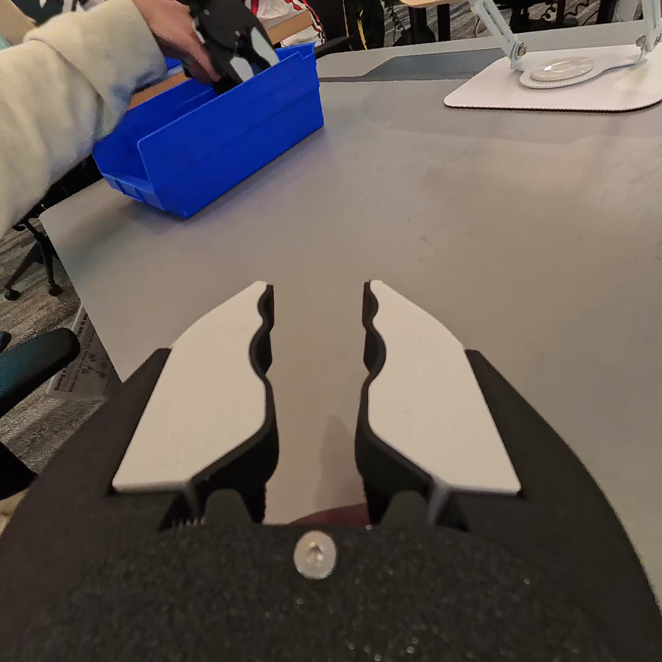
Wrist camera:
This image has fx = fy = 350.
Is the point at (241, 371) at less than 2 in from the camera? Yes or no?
No
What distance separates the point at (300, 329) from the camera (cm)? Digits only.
26.0
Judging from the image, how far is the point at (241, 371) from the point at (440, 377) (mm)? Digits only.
48
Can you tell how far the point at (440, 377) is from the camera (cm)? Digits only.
8.6
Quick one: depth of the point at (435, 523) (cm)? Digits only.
7.0
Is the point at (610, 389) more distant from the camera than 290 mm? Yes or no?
No
